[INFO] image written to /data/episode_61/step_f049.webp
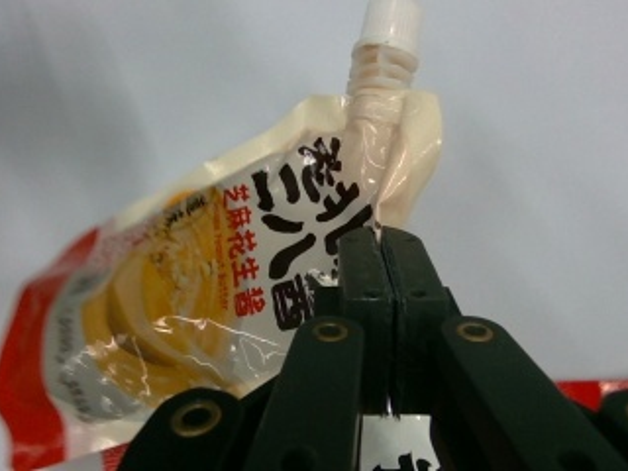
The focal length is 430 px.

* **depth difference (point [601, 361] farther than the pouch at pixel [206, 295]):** 27 millimeters
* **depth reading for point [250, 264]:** 121 millimeters
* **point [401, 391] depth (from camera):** 78 millimeters
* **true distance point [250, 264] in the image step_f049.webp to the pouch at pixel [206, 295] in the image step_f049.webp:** 14 millimeters
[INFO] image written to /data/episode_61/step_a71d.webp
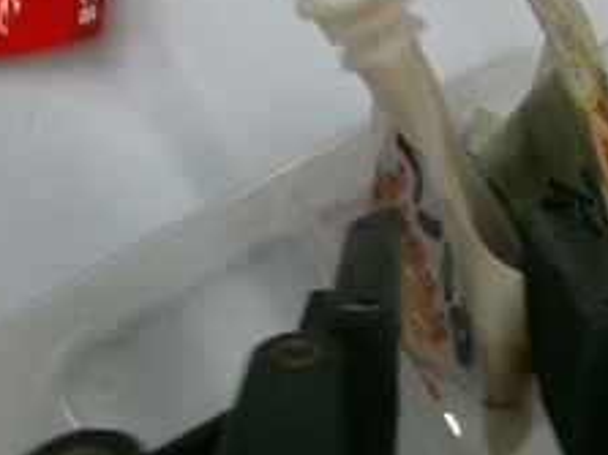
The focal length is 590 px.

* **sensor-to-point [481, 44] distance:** 259 millimeters
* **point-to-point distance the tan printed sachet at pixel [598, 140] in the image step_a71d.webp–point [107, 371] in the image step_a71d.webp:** 196 millimeters
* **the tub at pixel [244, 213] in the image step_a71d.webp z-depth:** 240 millimeters
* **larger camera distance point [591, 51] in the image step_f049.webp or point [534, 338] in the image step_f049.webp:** point [591, 51] in the image step_f049.webp
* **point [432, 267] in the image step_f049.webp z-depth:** 87 millimeters
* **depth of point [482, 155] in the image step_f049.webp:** 172 millimeters
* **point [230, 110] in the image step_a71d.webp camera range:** 249 millimeters
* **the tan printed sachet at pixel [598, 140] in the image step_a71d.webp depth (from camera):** 87 millimeters
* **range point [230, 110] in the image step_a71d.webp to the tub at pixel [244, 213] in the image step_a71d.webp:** 44 millimeters
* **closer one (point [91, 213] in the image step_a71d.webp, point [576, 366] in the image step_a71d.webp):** point [576, 366] in the image step_a71d.webp
